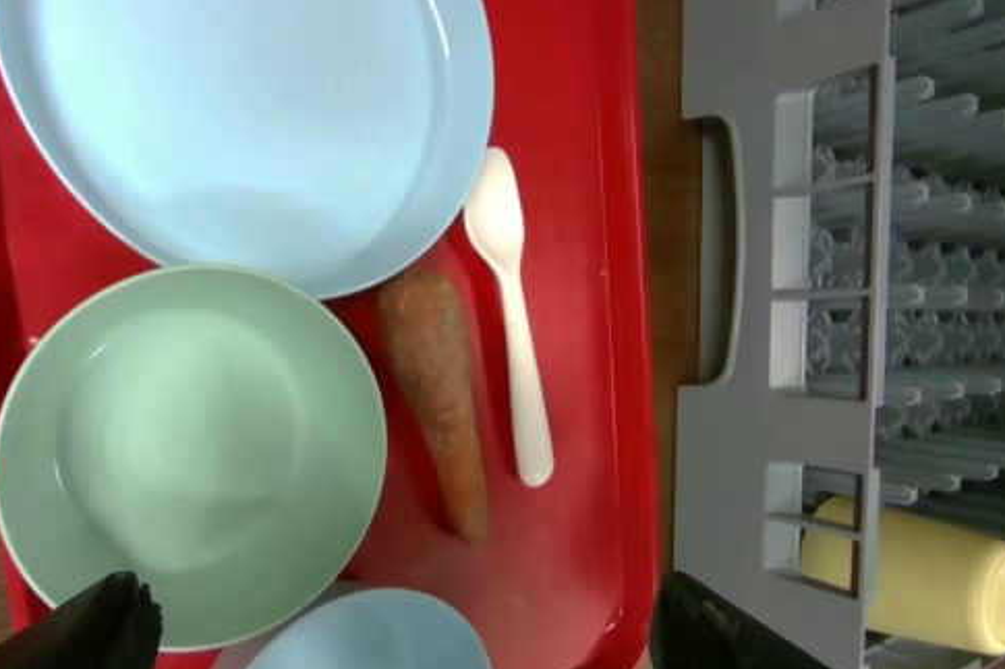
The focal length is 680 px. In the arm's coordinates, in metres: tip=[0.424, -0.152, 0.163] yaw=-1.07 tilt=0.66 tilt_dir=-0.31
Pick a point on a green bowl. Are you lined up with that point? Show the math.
Green bowl: at (189, 471)
Where the gripper would land if lowered straight down: (170, 451)
Error right in the image ≈ 0.006 m
Error up in the image ≈ -0.007 m
Image right, in the arm's axes = (cos(yaw), sin(yaw)) = (cos(-1.07), sin(-1.07)) = (0.480, -0.877)
Image up, in the arm's axes = (-sin(yaw), cos(yaw)) = (0.877, 0.480)
Move = error right × image right + error up × image up = 0.006 × (0.480, -0.877) + (-0.007) × (0.877, 0.480) = (-0.003, -0.009) m
New position = tip + move = (0.424, -0.152) + (-0.003, -0.009) = (0.421, -0.161) m
Length of the move = √((-0.003)² + (-0.009)²) = 0.009 m
Lined up (within 0.02 m)? 0.009 < 0.02, so yes
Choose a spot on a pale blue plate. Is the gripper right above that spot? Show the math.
Pale blue plate: at (239, 119)
Where the gripper would land if lowered straight down: (170, 451)
Error right in the image ≈ 0.024 m
Error up in the image ≈ 0.123 m
Image right, in the arm's axes = (cos(yaw), sin(yaw)) = (cos(-1.07), sin(-1.07)) = (0.480, -0.877)
Image up, in the arm's axes = (-sin(yaw), cos(yaw)) = (0.877, 0.480)
Move = error right × image right + error up × image up = 0.024 × (0.480, -0.877) + 0.123 × (0.877, 0.480) = (0.119, 0.038) m
New position = tip + move = (0.424, -0.152) + (0.119, 0.038) = (0.543, -0.114) m
Length of the move = √(0.119² + 0.038²) = 0.125 m
Lined up (within 0.02 m)? 0.125 ≥ 0.02, so no
